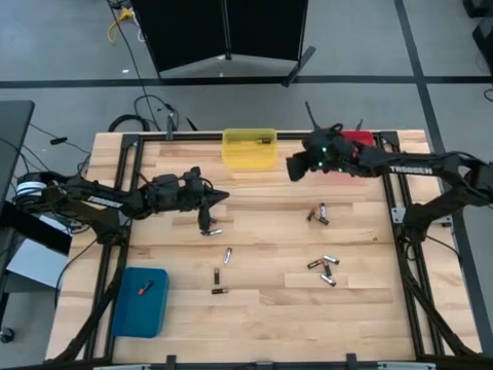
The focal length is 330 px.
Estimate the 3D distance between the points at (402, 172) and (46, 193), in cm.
79.4
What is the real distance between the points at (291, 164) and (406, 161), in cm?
28.2
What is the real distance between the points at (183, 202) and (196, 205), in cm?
3.9
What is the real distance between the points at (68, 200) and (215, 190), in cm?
37.5
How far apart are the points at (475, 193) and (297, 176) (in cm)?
40.4
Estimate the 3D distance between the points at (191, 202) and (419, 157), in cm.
57.9
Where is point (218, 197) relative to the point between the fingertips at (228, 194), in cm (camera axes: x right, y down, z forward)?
-2.7, 0.8, -2.8
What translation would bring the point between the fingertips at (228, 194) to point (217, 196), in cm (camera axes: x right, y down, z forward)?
-3.0, 0.5, -2.7
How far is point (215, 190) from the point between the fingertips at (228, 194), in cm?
4.3
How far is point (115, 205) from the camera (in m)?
0.811
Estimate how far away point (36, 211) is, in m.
0.692
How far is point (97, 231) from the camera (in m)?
0.893
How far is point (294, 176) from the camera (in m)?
0.887
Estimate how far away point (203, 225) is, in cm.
88.8
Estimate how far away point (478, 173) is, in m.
0.693
